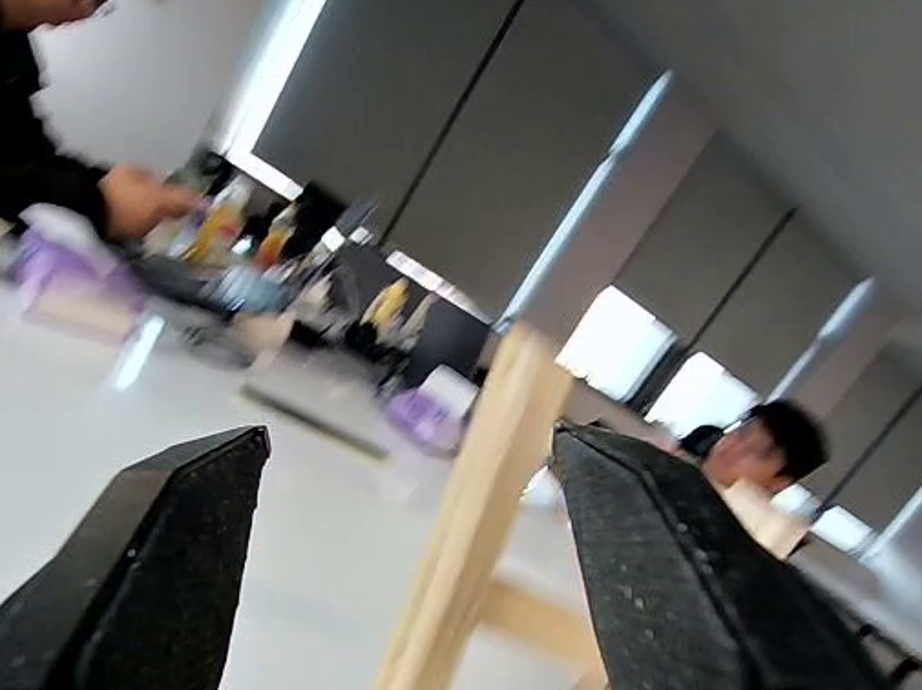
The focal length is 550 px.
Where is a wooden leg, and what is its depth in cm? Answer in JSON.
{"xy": [526, 391], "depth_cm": 20.3}
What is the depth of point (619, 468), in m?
0.075
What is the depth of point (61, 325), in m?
0.567
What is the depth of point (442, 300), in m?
1.103
